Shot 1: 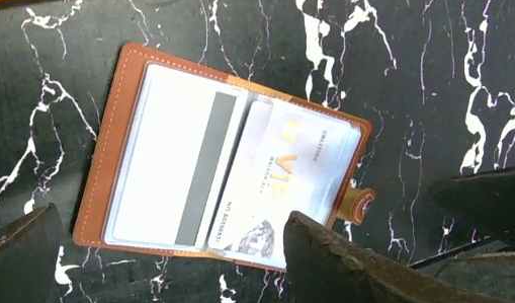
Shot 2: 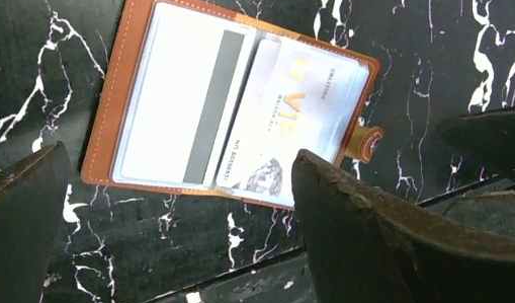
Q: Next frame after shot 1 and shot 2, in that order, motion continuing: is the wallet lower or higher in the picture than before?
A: higher
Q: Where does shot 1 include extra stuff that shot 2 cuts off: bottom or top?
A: top
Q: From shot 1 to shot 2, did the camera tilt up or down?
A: down
